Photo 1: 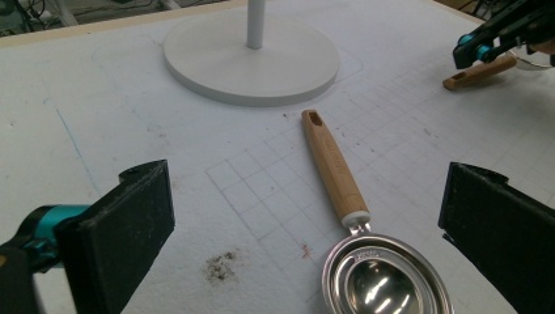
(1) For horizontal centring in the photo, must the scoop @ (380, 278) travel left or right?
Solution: left
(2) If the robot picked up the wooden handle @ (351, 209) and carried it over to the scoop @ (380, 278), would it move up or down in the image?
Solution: down
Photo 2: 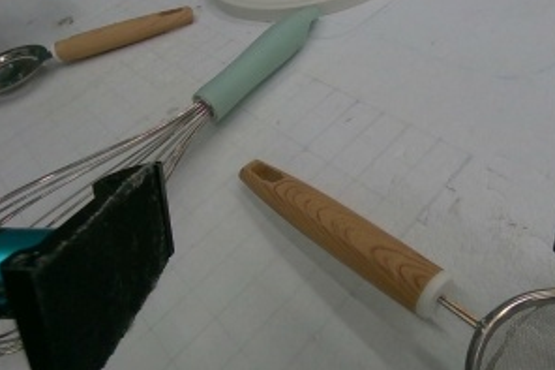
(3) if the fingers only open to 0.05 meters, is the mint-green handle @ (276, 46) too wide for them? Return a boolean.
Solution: false
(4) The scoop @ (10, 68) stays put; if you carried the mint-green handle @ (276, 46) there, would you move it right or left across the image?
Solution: left
